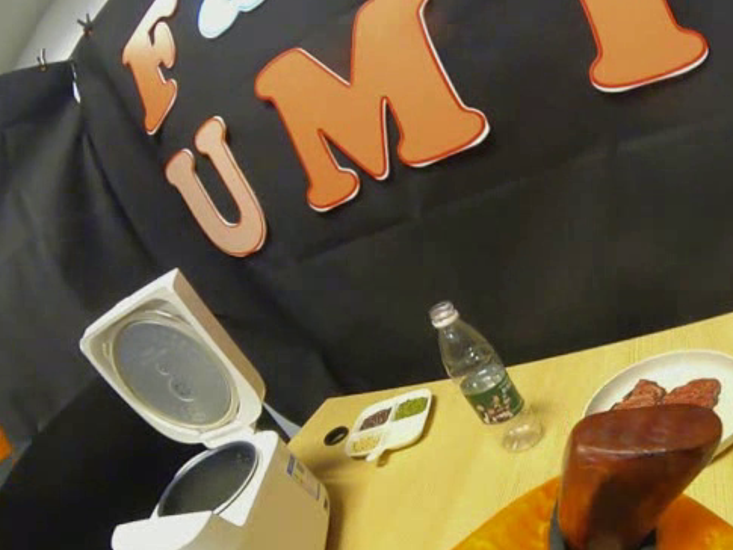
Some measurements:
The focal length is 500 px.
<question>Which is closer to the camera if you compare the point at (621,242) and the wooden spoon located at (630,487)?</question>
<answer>the wooden spoon located at (630,487)</answer>
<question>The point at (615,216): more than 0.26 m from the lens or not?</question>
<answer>yes</answer>
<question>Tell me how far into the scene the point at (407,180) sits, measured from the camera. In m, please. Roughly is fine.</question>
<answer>0.68 m</answer>
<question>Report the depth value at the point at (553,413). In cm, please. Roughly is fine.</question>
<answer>55 cm</answer>
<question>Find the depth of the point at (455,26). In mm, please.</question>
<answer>532 mm</answer>
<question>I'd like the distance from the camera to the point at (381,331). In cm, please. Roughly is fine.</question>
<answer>86 cm</answer>
